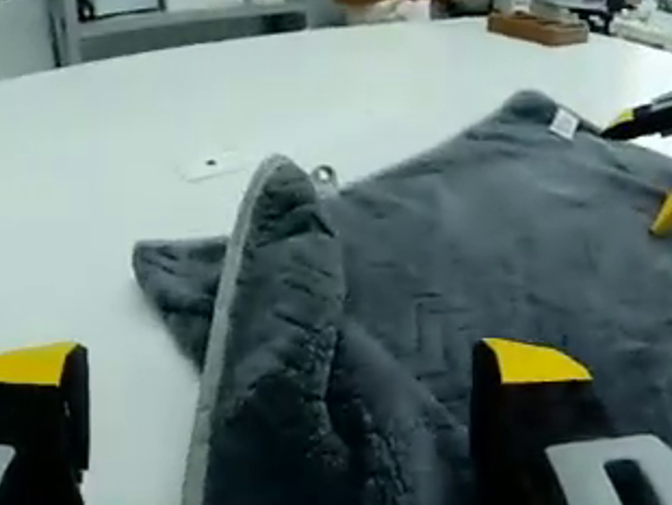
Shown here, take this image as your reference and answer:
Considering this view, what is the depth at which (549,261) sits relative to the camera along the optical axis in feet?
0.980

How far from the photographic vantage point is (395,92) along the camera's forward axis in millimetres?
626

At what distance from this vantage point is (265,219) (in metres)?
0.242

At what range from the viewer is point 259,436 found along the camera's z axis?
0.173 m

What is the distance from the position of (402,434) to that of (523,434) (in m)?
0.104

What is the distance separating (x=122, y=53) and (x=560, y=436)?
267.9 cm

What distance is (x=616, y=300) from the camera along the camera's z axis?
0.263 metres

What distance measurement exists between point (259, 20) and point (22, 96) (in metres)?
2.475

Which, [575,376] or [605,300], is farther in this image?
[605,300]

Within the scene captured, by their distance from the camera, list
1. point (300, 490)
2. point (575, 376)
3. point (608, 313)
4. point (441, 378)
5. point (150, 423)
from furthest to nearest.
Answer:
1. point (608, 313)
2. point (441, 378)
3. point (150, 423)
4. point (300, 490)
5. point (575, 376)

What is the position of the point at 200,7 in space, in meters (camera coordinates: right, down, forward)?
(-0.691, -1.252, 2.051)

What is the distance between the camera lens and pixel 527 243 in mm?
315

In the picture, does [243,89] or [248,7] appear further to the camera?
[248,7]

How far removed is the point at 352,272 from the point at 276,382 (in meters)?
0.118

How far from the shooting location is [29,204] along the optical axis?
322mm

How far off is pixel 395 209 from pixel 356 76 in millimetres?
425

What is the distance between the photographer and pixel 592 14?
170.3 centimetres

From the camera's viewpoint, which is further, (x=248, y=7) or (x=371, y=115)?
(x=248, y=7)

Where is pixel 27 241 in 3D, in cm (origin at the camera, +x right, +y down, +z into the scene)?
(-22.4, 0.3, 28.3)

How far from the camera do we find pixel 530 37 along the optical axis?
1.169m

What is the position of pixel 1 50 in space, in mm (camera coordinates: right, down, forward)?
(-1740, -966, 1745)

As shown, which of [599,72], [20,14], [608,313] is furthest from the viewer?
[20,14]

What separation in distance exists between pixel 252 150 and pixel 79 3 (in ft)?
6.639
